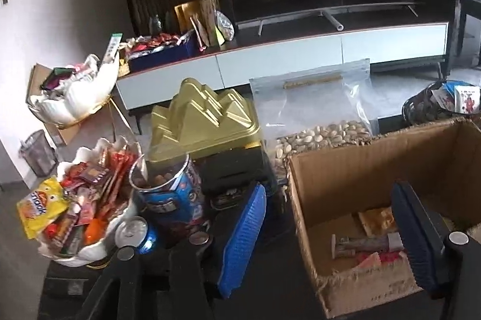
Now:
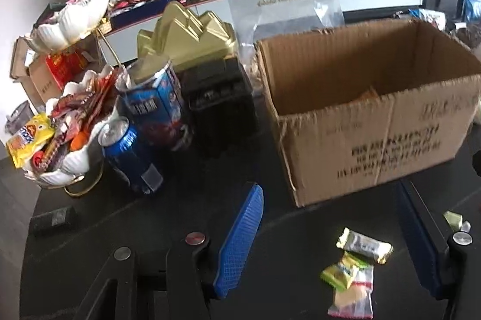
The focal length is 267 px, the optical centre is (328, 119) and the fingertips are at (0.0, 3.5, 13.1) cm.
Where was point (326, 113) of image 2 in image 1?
[368, 273]
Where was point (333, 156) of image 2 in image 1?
[370, 291]
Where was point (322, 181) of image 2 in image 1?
[355, 304]
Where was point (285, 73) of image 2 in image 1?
[316, 184]
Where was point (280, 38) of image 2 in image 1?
[312, 154]
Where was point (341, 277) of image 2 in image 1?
out of view
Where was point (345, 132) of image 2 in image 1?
[384, 278]
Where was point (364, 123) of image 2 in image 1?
[405, 270]
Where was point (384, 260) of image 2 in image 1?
out of view
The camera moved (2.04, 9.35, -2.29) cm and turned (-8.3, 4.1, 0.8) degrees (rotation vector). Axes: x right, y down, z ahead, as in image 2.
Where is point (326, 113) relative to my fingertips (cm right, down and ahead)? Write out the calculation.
Same point in image 1: (368, 273)
Lens distortion: too large to triangulate
Depth by eye ≈ 21.3 cm
Right of the camera = (x − centre x) × depth ÷ focal length = (326 − 328) × 21.3 ÷ 267 = -0.2 cm
Down from the camera = (y − centre y) × depth ÷ focal length = (113 − 119) × 21.3 ÷ 267 = -0.5 cm
From the fingertips = (right, down, depth) − fingertips = (-0.2, -0.5, 21.3) − (0.0, 3.5, 13.1) = (-0.2, -4.0, 8.2) cm
If I closed now, would that point be between the fingertips? no
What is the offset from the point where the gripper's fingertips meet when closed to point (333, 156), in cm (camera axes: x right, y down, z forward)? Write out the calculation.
Same point in image 1: (370, 291)
Lens distortion: too large to triangulate
Depth by eye ≈ 25.5 cm
Right of the camera = (x − centre x) × depth ÷ focal length = (333 − 328) × 25.5 ÷ 267 = 0.5 cm
Down from the camera = (y − centre y) × depth ÷ focal length = (156 − 119) × 25.5 ÷ 267 = 3.5 cm
From the fingertips = (right, down, depth) − fingertips = (0.5, 3.5, 25.5) − (0.0, 3.5, 13.1) = (0.5, 0.0, 12.4) cm
If I closed now, would that point be between the fingertips? no
